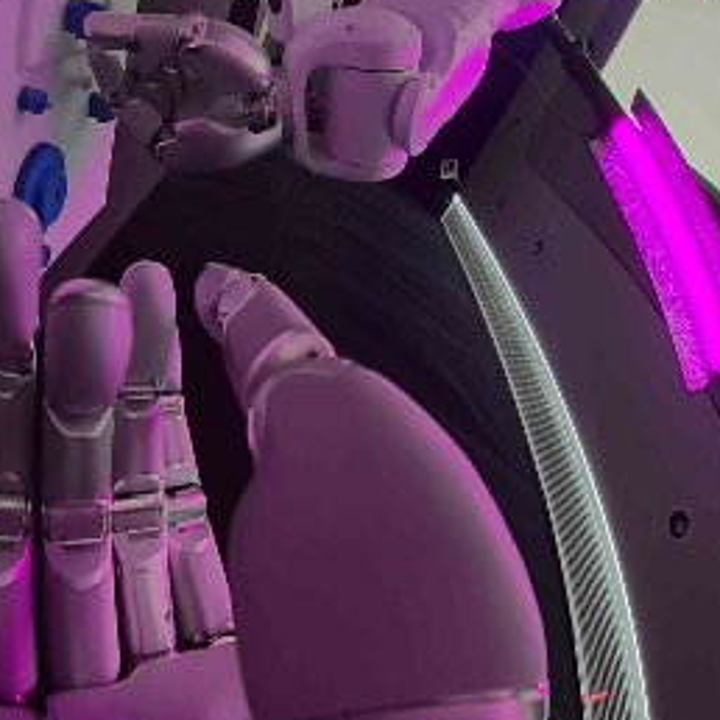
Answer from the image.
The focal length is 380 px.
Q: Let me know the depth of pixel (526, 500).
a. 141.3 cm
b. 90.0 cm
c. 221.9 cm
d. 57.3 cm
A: a. 141.3 cm
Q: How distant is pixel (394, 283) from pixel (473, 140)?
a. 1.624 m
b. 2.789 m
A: a. 1.624 m
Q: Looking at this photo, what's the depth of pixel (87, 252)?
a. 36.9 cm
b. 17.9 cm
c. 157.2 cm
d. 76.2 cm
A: a. 36.9 cm
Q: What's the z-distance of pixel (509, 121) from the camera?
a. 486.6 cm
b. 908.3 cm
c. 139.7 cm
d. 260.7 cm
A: d. 260.7 cm
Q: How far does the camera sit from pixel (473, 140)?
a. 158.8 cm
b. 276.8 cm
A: b. 276.8 cm
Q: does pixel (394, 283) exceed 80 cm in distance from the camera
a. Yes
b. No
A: a. Yes
